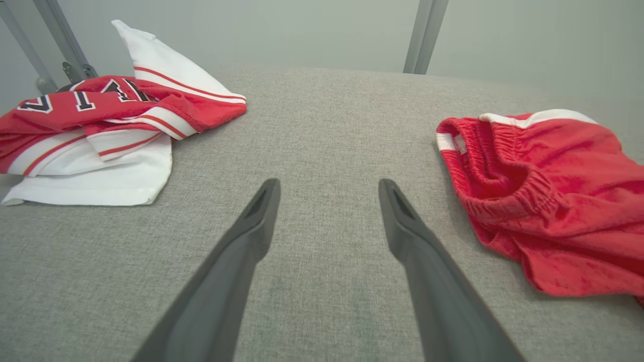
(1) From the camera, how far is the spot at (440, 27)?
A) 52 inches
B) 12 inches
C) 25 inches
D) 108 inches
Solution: C
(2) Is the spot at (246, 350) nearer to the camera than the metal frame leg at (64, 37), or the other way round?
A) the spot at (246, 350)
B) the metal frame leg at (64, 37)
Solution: A
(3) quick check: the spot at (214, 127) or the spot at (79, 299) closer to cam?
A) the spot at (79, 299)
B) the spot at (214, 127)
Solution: A
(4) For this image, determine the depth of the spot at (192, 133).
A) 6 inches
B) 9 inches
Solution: B
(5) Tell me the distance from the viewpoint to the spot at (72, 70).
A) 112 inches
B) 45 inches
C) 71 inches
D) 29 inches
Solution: D
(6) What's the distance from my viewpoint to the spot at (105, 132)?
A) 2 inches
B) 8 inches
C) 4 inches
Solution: B
